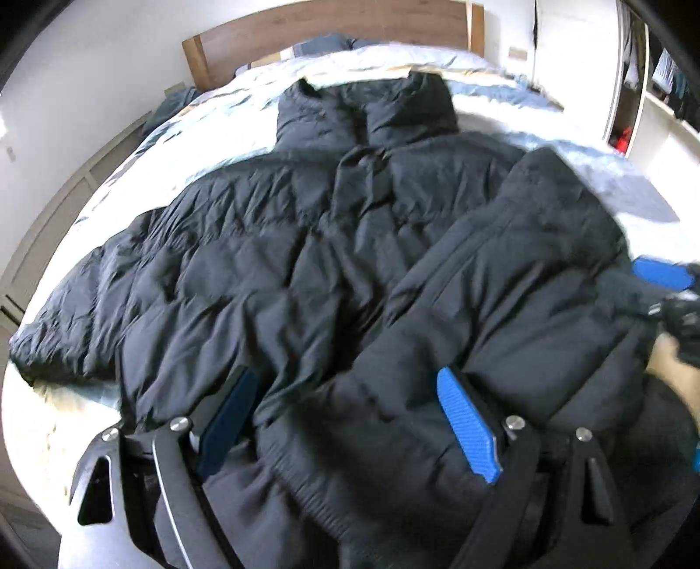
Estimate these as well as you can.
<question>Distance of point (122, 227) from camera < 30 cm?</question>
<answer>no</answer>
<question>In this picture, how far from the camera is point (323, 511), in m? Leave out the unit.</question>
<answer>0.090</answer>
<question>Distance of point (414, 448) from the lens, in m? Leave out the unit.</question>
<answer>0.098</answer>
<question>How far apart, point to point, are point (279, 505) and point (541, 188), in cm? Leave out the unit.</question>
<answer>25.4</answer>
